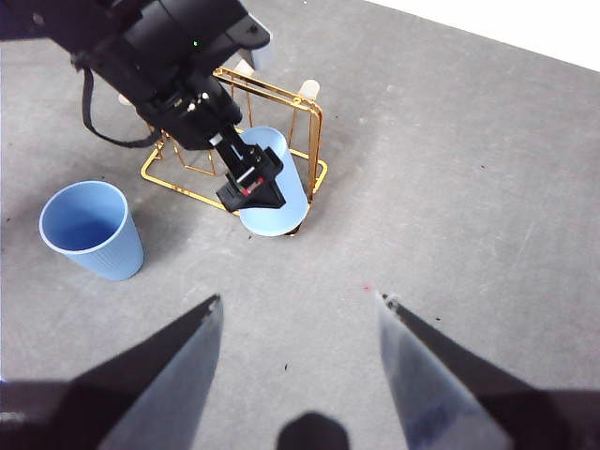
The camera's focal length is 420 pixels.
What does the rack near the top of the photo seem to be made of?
Metal wire or rods
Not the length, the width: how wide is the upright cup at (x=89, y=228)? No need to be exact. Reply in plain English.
The real width of the upright cup at (x=89, y=228) is roughly 109 millimeters.
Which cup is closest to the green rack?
The rack is gold, not green, and the cup held by the black robot arm is closest to it.
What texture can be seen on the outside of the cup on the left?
Fine vertical ribs
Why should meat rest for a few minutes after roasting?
Resting lets the juices settle back into the meat so it stays moist when cut.
